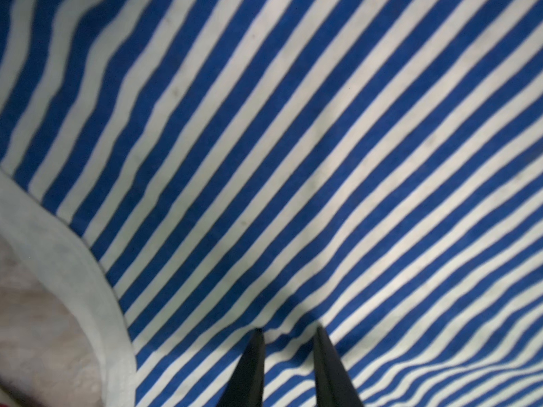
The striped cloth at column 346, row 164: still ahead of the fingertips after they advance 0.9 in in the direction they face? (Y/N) N
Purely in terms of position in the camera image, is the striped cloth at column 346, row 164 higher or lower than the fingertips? higher
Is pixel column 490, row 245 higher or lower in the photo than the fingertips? higher
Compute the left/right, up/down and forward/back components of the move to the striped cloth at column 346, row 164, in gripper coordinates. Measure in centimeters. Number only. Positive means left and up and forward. -2.1, 6.5, 1.2
